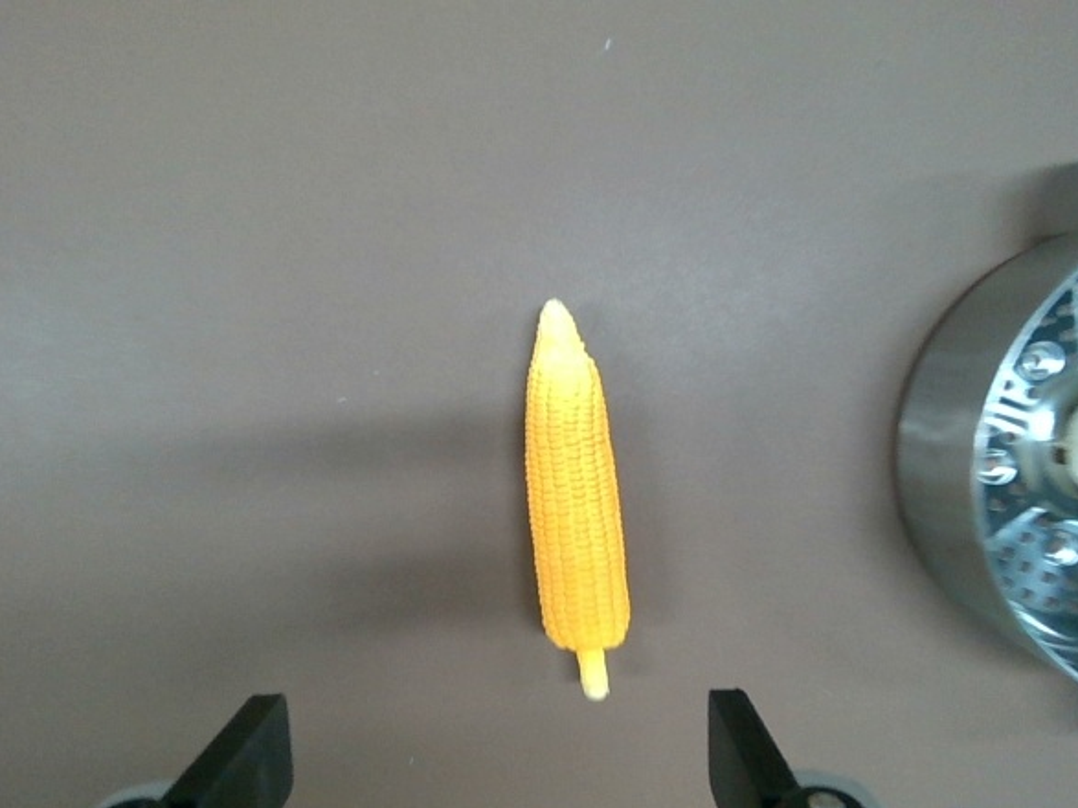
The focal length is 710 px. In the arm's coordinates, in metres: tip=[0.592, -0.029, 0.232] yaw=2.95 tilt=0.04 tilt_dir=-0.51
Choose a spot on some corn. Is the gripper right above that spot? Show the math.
Corn: pixel (577, 540)
Spot straight below the gripper: (537, 520)
Error right in the image ≈ 0.020 m
Error up in the image ≈ -0.009 m
Image right, in the arm's axes = (cos(yaw), sin(yaw)) = (cos(2.95), sin(2.95)) = (-0.982, 0.190)
Image up, in the arm's axes = (-sin(yaw), cos(yaw)) = (-0.190, -0.982)
Move = error right × image right + error up × image up = 0.020 × (-0.982, 0.190) + (-0.009) × (-0.190, -0.982) = (-0.018, 0.013) m
Target = tip + move = (0.592, -0.029) + (-0.018, 0.013) = (0.574, -0.016) m
Length of the move = √((-0.018)² + 0.013²) = 0.022 m
Lined up (within 0.02 m)? 0.022 ≥ 0.02, so no
